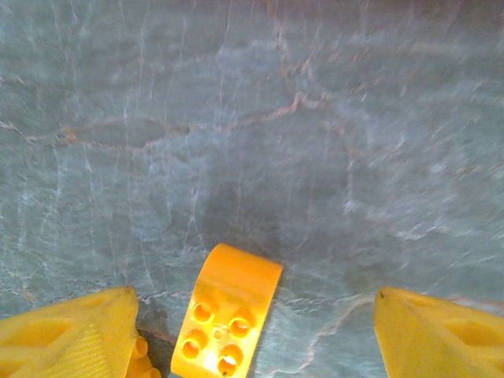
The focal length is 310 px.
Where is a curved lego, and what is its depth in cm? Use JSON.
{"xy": [226, 320], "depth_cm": 12.5}
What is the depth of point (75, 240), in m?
0.162
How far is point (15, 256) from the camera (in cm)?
16.8
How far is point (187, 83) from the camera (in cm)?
15.4
